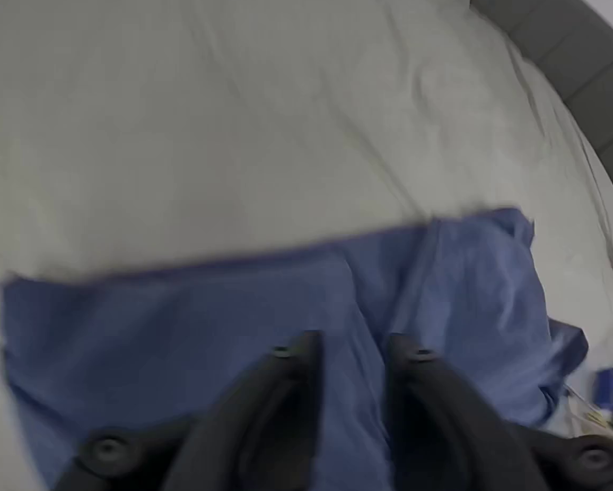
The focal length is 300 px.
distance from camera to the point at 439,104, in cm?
Roughly 35.4 centimetres.
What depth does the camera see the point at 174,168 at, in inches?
It's 8.0 inches away.
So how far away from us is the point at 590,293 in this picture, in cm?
Looks like 33.7 centimetres.
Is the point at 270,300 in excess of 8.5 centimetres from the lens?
yes
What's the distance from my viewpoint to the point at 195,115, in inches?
It's roughly 8.7 inches from the lens.
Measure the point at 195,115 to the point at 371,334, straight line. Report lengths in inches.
approx 8.4 inches
